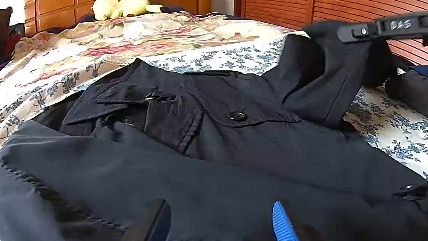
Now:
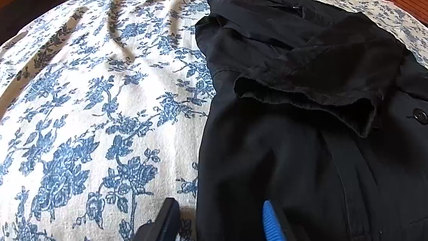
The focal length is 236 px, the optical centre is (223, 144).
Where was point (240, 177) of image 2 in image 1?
out of view
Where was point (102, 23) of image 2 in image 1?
out of view
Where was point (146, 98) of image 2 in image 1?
out of view
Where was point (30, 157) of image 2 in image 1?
out of view
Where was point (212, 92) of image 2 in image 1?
out of view
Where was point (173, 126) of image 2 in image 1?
out of view
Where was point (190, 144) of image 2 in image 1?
out of view
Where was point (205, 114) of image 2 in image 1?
out of view
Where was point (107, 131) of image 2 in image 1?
out of view
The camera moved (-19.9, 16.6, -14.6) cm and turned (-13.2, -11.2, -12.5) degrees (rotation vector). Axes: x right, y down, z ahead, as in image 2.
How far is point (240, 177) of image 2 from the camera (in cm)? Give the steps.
Match in image 1: out of view, so can't triangulate
Depth by eye ≈ 12.3 cm
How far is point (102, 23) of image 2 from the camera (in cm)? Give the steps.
Match in image 1: out of view, so can't triangulate
Depth by eye ≈ 34.0 cm
